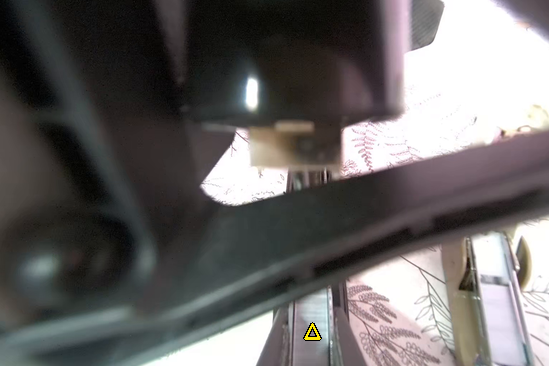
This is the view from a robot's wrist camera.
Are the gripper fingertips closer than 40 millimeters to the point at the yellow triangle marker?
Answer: yes
